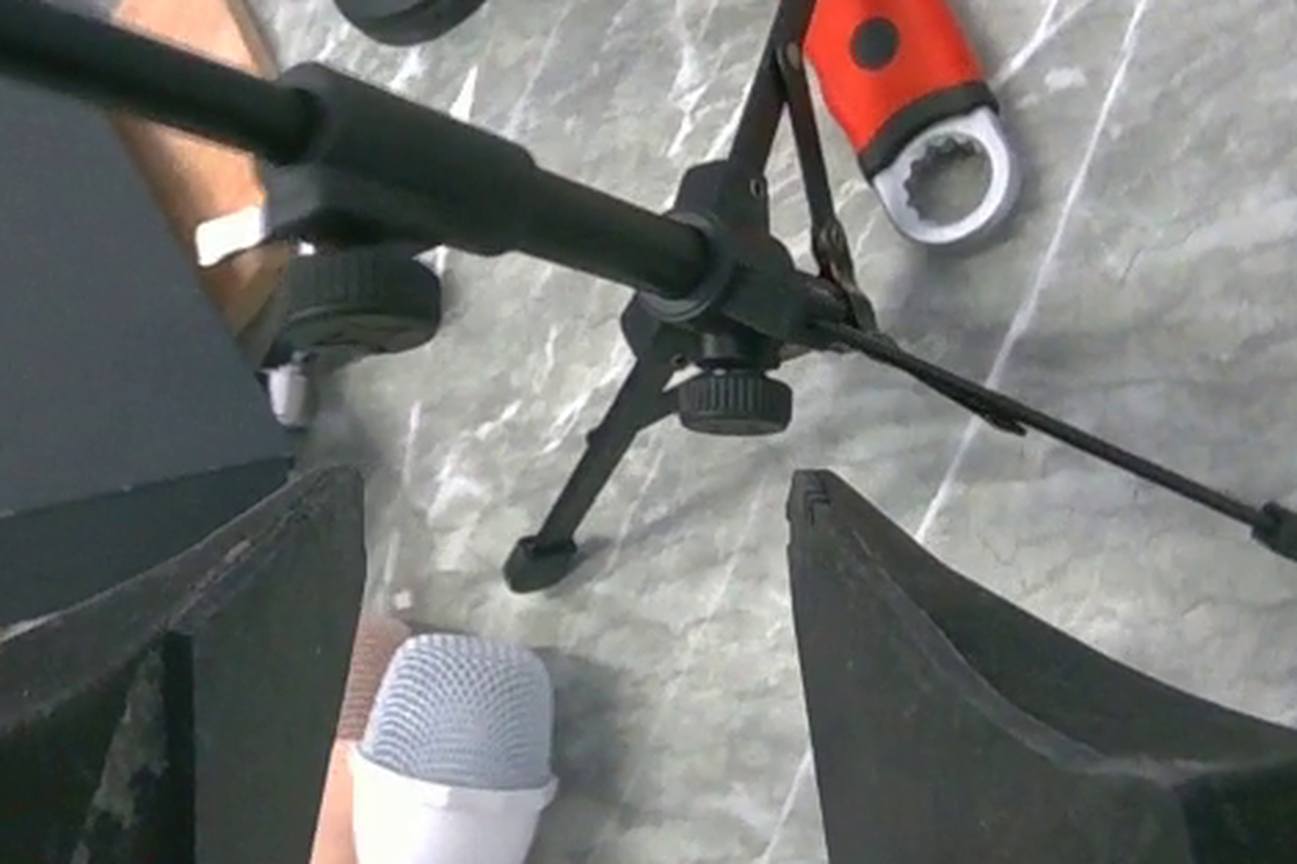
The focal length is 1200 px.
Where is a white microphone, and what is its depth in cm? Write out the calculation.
Location: (453, 779)
Endpoints: (353, 818), (535, 828)
Span in the image = sqrt((535 - 353)**2 + (828 - 818)**2) = 182 px
Actual span ~ 4.3 cm
Depth = focal length * actual span / span in the image = 1200 * 4.3 / 182 = 28.4 cm
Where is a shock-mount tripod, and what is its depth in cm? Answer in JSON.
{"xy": [387, 172], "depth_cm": 16.0}
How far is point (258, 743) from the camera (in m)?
0.105
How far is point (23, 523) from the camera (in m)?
0.314
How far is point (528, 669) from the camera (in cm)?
29.0
